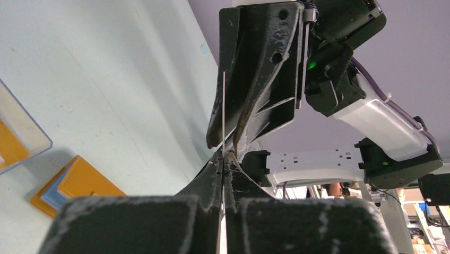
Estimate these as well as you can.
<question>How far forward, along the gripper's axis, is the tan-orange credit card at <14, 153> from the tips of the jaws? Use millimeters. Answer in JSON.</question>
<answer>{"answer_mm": 73}</answer>
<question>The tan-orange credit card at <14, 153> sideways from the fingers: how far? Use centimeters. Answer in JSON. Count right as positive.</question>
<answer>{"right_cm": -25.8}</answer>
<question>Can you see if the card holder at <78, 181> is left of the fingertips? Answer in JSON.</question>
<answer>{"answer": true}</answer>
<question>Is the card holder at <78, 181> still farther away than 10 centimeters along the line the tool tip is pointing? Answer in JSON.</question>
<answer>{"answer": false}</answer>
